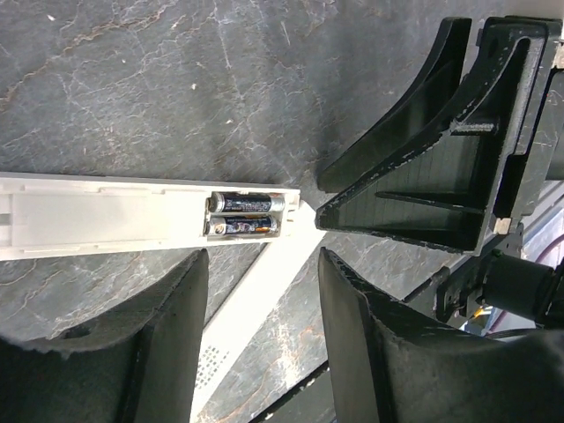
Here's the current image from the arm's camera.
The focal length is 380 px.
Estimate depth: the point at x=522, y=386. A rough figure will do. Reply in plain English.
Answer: Measured from the camera, the point at x=522, y=386 is 4 centimetres away.
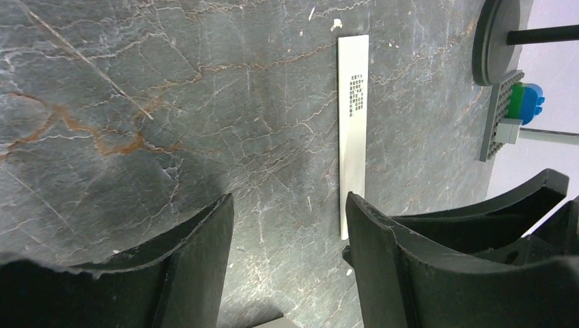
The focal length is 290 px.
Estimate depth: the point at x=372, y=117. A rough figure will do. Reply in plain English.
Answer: Measured from the camera, the point at x=372, y=117 is 23 centimetres away.
